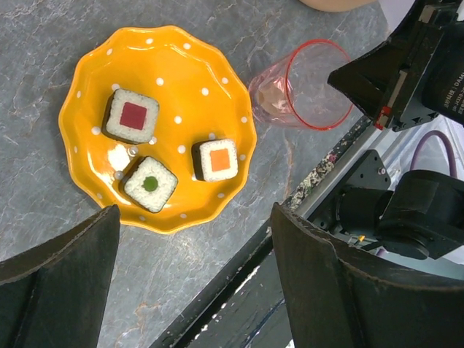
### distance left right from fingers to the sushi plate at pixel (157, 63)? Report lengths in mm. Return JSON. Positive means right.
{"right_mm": -38}

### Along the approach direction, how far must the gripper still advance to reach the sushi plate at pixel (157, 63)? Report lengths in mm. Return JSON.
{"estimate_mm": 199}

